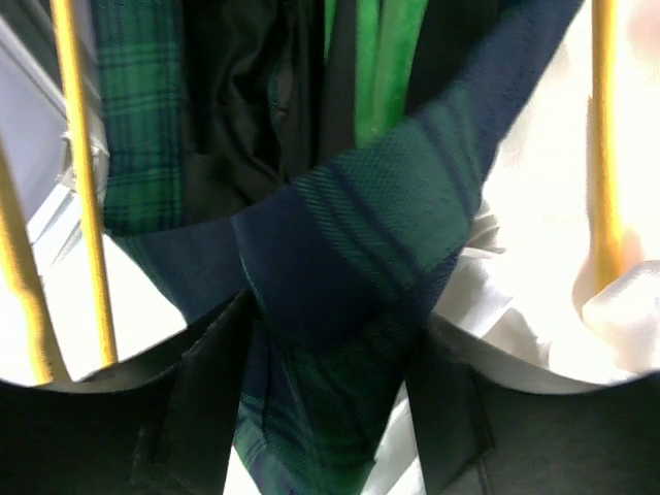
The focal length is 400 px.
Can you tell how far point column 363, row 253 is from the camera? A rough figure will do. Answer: 10cm.
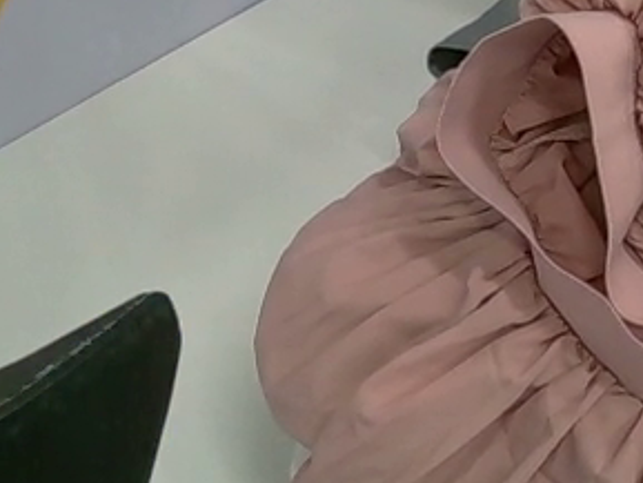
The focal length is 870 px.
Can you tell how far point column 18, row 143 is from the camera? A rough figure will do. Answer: 79cm.
